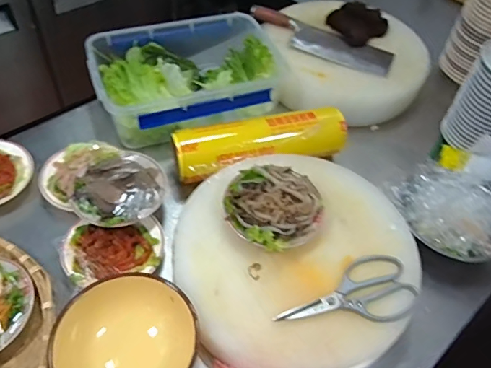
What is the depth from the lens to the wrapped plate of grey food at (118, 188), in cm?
74.5
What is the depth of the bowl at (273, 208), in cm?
69.0
